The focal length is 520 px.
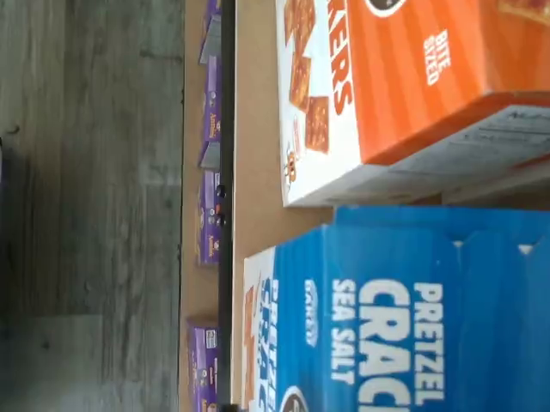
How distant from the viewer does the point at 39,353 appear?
0.938 m

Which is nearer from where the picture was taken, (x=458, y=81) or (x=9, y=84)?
(x=458, y=81)

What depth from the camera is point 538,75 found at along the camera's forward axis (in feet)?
0.421

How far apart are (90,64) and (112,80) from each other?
4.9 cm

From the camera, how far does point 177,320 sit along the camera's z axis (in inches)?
39.35

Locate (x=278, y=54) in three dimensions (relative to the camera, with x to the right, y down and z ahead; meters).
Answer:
(-0.002, -0.103, 0.332)

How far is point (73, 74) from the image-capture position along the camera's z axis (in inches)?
39.85

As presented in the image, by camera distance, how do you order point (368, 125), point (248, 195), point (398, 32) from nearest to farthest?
point (398, 32)
point (368, 125)
point (248, 195)

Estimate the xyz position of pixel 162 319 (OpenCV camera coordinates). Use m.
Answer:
(-0.229, 0.200, 0.994)

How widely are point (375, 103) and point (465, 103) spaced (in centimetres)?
5.5

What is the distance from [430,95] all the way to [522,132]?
32 mm

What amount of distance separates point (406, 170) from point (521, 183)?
9.4 cm

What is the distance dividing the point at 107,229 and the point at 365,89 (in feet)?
2.881

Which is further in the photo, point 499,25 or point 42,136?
point 42,136

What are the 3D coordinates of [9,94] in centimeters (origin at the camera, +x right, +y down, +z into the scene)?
(-51.2, -22.6, 97.9)

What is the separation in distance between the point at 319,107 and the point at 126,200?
32.28 inches

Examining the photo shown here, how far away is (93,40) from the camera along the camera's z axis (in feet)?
3.379

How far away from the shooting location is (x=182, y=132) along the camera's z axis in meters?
1.033

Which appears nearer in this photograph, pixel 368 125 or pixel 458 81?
pixel 458 81

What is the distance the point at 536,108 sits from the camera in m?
0.138

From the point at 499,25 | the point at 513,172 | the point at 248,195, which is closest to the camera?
the point at 499,25

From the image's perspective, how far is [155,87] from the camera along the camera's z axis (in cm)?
104.8

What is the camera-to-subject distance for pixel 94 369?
3.133 feet
